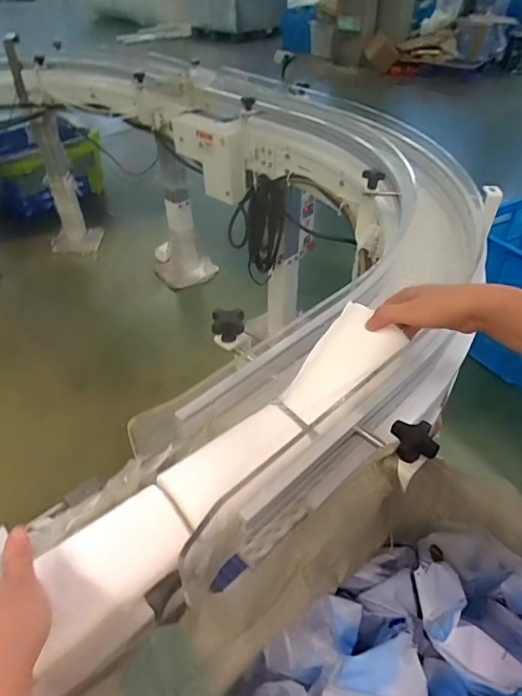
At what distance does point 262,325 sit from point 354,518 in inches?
56.24

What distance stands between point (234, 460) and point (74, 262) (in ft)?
6.647

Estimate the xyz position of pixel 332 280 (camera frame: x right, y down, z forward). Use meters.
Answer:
(0.333, -0.315, 2.124)

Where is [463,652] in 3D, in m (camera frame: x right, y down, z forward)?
(0.202, 0.304, 0.456)

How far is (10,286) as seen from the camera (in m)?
2.165

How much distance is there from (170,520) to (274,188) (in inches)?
47.79

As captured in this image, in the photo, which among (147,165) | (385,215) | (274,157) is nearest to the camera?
(385,215)

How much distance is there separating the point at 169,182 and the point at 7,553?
1.826 meters

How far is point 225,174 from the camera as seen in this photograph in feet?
4.889

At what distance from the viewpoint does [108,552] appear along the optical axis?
384 mm

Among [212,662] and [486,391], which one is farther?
[486,391]

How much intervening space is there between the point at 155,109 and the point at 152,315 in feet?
2.881

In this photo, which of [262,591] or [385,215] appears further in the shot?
[385,215]

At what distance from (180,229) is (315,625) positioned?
189.4 cm

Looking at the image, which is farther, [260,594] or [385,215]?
[385,215]

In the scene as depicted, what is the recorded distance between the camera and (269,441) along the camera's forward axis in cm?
47.7

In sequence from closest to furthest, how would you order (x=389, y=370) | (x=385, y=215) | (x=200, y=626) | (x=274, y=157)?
(x=200, y=626) < (x=389, y=370) < (x=385, y=215) < (x=274, y=157)

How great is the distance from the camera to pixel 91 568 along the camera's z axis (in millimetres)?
370

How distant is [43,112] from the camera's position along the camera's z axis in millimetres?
2020

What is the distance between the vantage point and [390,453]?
0.453 meters

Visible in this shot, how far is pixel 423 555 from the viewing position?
22.87 inches

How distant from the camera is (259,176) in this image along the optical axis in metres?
1.435

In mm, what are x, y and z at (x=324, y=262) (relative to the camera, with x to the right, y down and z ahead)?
(276, -371, 1992)
